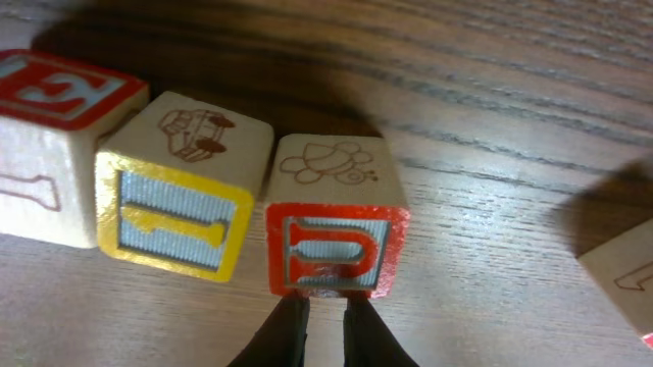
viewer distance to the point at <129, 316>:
140 mm
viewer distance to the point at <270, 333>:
66 mm
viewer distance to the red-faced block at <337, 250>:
74 mm
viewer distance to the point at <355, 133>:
91 mm
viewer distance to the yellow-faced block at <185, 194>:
65 mm
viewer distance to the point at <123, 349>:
155 mm
